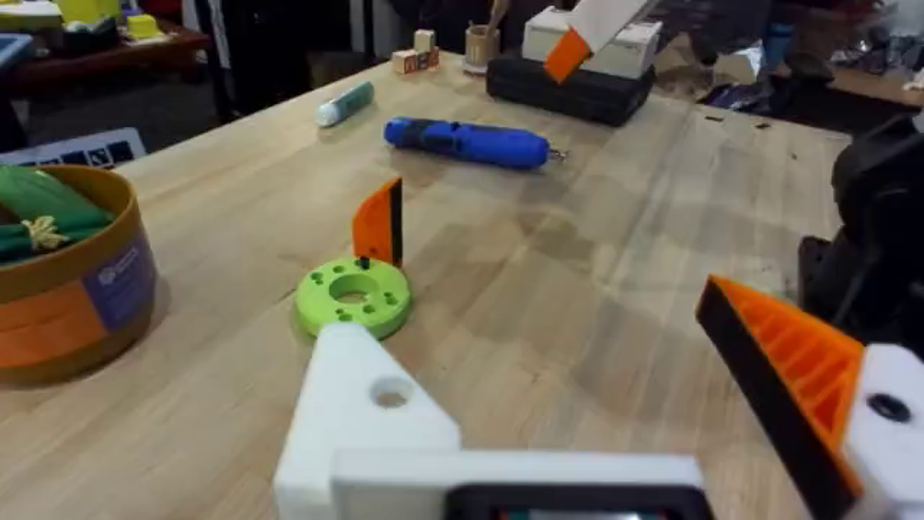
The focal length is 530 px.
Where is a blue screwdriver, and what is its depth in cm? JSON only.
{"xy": [465, 140], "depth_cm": 63.1}
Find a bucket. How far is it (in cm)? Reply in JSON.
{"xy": [65, 289], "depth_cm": 31.6}
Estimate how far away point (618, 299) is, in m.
0.452
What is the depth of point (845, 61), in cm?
147.9
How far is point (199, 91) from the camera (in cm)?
328.6
